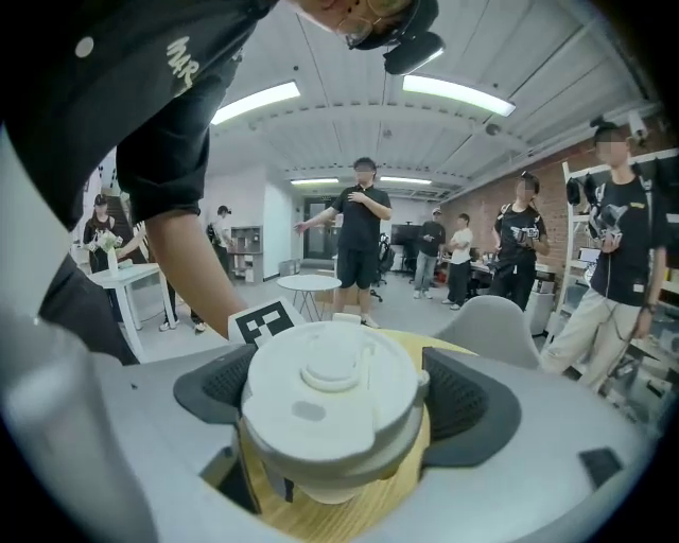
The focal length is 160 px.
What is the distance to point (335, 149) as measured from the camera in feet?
9.23

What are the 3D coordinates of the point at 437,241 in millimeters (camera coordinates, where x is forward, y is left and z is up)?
(2707, -1870, 522)

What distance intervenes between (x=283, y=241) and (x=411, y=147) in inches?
150.08

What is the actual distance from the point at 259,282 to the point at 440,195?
5801mm

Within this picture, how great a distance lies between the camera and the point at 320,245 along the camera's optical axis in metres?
5.83

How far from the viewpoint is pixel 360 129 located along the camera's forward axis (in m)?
2.16

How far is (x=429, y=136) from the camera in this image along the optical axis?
2.03 meters

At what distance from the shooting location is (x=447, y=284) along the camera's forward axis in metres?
4.03

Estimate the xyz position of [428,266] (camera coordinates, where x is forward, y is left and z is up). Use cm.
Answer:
(287.2, -174.9, 4.7)

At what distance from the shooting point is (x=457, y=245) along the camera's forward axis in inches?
91.24

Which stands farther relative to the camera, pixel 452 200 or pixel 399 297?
pixel 452 200

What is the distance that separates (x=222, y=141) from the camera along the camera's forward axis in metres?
2.15

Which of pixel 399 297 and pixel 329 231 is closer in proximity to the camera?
pixel 399 297

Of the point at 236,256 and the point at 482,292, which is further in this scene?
the point at 236,256

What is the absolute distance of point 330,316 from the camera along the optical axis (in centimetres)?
210.8

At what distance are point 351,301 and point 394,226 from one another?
11.613 feet

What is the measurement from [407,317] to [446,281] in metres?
3.02
